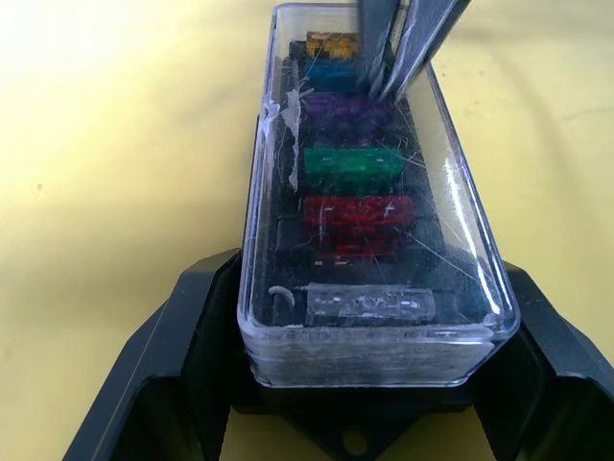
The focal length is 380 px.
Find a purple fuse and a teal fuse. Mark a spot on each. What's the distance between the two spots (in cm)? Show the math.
Purple fuse: pixel (342, 119), depth ≈ 9.2 cm
Teal fuse: pixel (336, 172), depth ≈ 8.2 cm
Difference across the image ≈ 1.4 cm
Depth difference = 9.2 − 8.2 = 1.0 cm
Total distance = √(difference across the image² + depth difference²) = √(1.4² + 1.0²) = 1.7 cm
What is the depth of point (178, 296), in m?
0.066
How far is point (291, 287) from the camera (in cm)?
6.3
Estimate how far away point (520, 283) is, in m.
0.073
